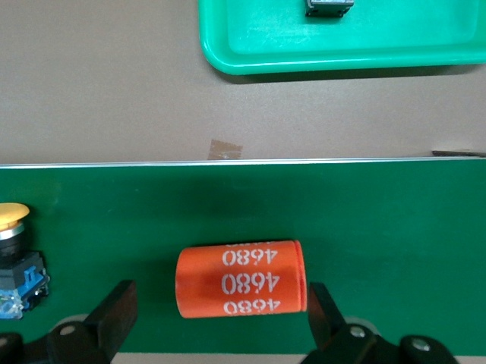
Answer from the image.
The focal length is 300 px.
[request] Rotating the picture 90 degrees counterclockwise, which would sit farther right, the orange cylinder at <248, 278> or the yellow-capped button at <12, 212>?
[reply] The orange cylinder.
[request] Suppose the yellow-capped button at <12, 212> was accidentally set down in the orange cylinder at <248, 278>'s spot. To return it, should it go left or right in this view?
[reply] Left.
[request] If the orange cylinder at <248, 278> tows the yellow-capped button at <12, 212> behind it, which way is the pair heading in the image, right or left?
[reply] Right.
